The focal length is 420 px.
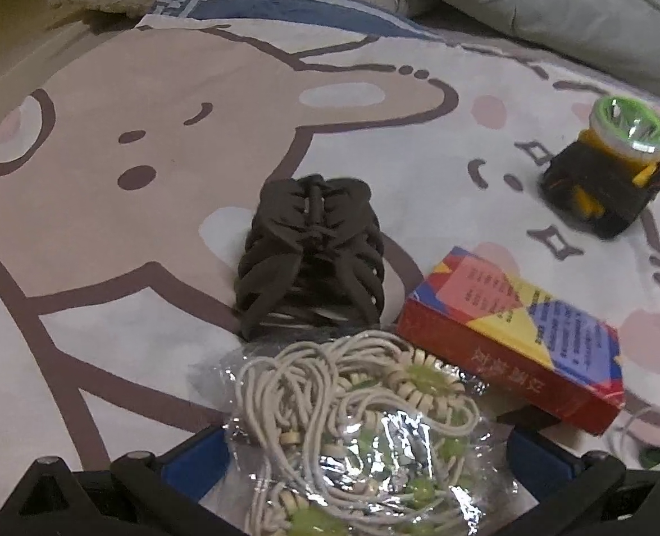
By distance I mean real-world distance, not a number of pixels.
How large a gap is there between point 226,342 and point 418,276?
95mm

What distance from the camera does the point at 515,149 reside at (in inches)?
10.70

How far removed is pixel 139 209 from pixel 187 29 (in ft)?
0.902

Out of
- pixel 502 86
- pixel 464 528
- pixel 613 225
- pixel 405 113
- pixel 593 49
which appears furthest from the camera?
pixel 593 49

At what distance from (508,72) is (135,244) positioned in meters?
0.333

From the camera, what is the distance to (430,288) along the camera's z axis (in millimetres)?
154

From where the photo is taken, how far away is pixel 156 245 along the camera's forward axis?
0.653 ft

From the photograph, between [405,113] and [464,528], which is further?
[405,113]

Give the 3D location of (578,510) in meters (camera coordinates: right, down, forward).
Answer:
(0.048, 0.045, 0.060)

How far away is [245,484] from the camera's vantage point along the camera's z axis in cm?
11.7

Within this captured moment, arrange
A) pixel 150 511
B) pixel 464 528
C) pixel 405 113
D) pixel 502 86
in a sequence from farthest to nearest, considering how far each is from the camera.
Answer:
pixel 502 86 > pixel 405 113 > pixel 464 528 > pixel 150 511

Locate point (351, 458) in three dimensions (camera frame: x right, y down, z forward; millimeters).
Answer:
(6, 57, 118)

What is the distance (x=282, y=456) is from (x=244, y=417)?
19 mm

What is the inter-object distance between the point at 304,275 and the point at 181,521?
0.103 meters

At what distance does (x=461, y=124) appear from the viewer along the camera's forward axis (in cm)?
28.7

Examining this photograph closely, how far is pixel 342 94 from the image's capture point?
0.310m

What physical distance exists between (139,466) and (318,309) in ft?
0.290

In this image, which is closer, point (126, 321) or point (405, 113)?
point (126, 321)

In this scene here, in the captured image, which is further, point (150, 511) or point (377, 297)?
point (377, 297)

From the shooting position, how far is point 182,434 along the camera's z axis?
0.137 meters

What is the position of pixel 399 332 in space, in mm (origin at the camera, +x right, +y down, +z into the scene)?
(26, 24, 152)

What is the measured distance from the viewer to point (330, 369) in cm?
13.6

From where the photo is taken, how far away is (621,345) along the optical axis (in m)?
0.166
